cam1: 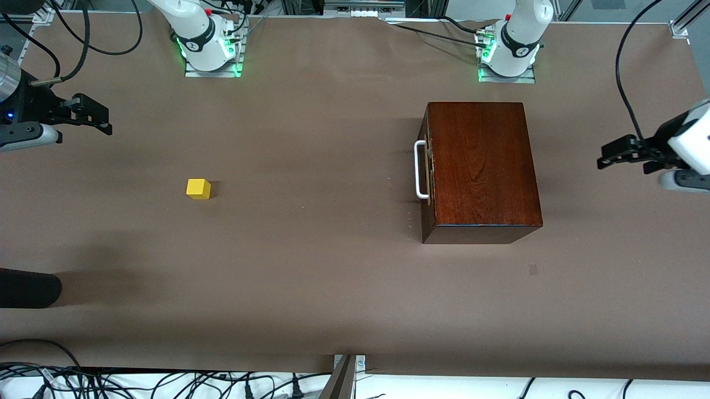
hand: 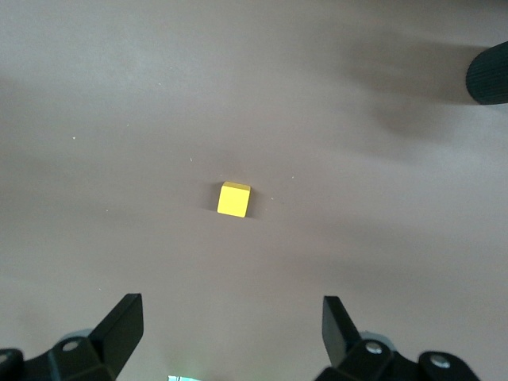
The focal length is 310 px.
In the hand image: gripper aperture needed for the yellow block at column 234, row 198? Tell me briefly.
Best guess: 5.6 centimetres.
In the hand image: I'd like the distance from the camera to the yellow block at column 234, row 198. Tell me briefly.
The yellow block at column 234, row 198 sits about 53.9 centimetres away.
